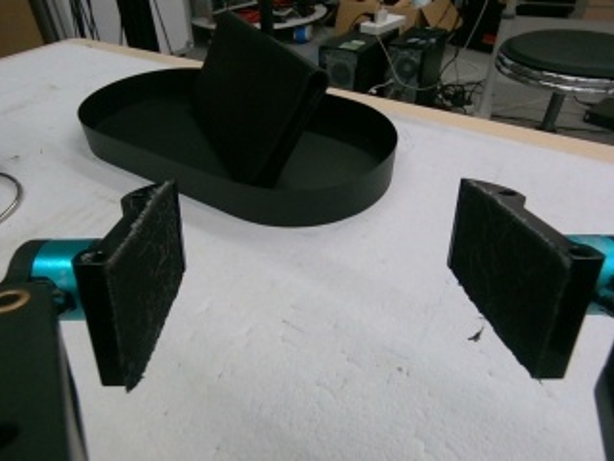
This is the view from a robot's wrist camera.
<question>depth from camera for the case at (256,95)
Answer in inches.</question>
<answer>It's about 12.4 in away.</answer>
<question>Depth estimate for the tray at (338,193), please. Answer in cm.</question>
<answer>Close to 26.6 cm.</answer>
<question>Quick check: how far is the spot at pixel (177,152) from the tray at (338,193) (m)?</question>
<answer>That's roughly 0.167 m.</answer>
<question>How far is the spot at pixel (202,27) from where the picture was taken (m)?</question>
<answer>Depth: 2.574 m.</answer>
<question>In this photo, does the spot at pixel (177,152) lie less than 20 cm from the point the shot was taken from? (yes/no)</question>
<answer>no</answer>
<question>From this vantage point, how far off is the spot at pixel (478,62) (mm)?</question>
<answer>Looks like 2345 mm.</answer>
